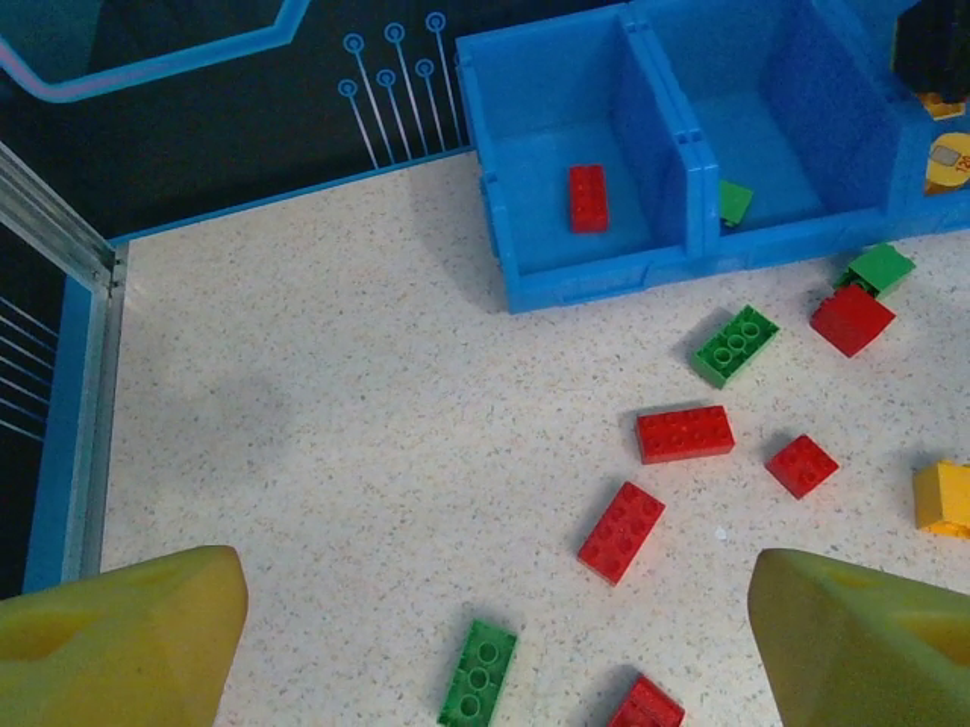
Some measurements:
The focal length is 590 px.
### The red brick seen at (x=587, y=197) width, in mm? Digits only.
34

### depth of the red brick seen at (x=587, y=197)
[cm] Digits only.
53.0

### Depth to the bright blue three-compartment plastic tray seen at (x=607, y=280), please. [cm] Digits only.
46.1

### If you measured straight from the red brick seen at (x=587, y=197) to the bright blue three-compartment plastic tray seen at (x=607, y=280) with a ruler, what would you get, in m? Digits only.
0.109

